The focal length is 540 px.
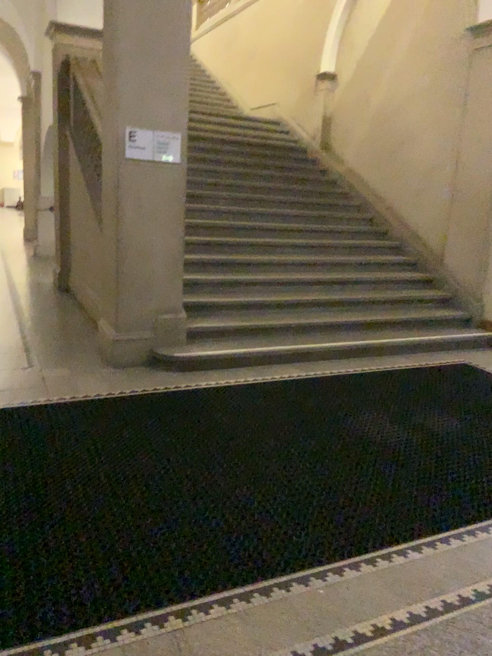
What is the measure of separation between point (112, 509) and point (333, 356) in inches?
114

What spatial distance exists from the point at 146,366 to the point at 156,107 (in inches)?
78.8

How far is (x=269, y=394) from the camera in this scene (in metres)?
4.00

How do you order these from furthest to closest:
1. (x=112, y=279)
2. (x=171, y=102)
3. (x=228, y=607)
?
(x=112, y=279)
(x=171, y=102)
(x=228, y=607)

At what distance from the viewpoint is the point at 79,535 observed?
2.23 m

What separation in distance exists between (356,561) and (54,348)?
133 inches

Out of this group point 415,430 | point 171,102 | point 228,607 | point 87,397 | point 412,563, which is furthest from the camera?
point 171,102

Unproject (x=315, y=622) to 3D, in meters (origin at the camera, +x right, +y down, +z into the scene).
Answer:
(0.24, 1.04, 1.87)

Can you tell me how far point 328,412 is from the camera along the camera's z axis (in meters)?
3.71

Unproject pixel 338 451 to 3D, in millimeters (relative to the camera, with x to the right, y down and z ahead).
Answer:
(540, 755, 3146)

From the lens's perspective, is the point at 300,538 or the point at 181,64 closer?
the point at 300,538

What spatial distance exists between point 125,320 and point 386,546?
9.13 feet

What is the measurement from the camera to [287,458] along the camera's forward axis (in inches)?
119

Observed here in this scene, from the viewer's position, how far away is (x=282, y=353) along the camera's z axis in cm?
485

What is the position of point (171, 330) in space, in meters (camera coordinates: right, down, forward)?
(-0.65, 0.09, 4.79)

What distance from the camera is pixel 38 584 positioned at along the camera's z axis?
76.3 inches

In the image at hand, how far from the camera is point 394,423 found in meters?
3.59

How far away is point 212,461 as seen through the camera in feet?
9.69

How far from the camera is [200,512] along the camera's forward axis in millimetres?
2453

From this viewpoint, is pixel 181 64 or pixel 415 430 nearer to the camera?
pixel 415 430

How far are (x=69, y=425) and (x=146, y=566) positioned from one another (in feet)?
4.62

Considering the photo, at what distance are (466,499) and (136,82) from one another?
348 centimetres

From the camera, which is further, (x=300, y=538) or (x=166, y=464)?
(x=166, y=464)
